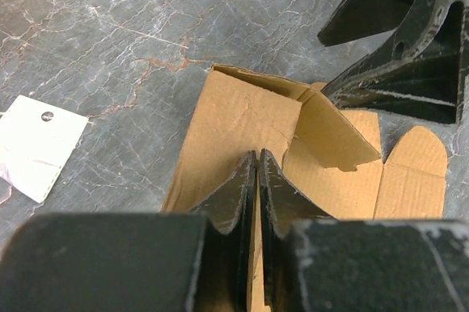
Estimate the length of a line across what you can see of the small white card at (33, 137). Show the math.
Real size: about 5.8 cm
Edge pixels: (9, 182), (52, 105)
Size in the image = sqrt((52 - 9)^2 + (182 - 105)^2) = 88 px
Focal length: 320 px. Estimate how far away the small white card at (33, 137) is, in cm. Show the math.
Depth = focal length * real size / size in the image = 320 * 5.8 / 88 = 21.1 cm
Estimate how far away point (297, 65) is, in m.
0.258
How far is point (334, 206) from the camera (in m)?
0.238
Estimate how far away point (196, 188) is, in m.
0.143
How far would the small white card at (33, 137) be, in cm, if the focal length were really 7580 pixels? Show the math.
Depth = focal length * real size / size in the image = 7580 * 5.8 / 88 = 499.6 cm
